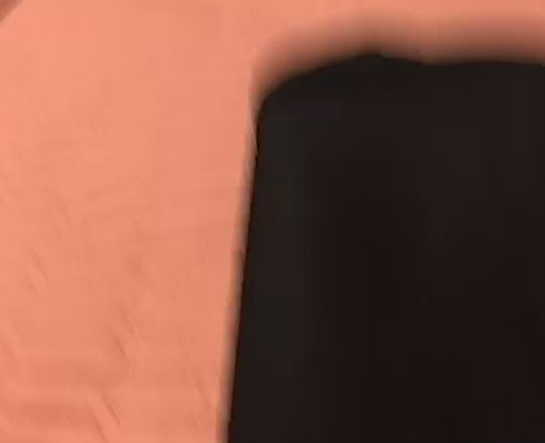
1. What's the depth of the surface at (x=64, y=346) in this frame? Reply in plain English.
The surface at (x=64, y=346) lies at roughly 19.0 cm from the camera.
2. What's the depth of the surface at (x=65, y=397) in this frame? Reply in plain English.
The surface at (x=65, y=397) lies at roughly 17.4 cm from the camera.
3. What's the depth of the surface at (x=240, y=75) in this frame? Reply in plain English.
The surface at (x=240, y=75) lies at roughly 26.4 cm from the camera.
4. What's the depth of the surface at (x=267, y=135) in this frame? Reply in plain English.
The surface at (x=267, y=135) lies at roughly 22.5 cm from the camera.
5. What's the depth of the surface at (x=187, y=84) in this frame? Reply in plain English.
The surface at (x=187, y=84) lies at roughly 27.6 cm from the camera.
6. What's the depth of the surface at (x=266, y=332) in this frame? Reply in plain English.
The surface at (x=266, y=332) lies at roughly 16.4 cm from the camera.
